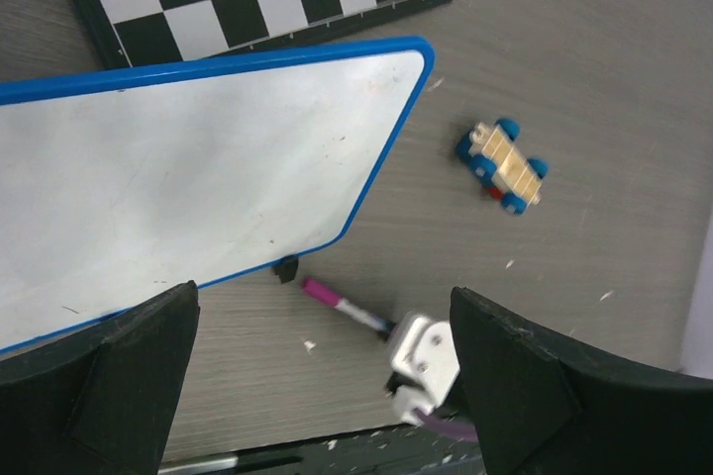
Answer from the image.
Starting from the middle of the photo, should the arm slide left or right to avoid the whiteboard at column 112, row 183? right
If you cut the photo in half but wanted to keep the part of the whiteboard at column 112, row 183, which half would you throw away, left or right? right
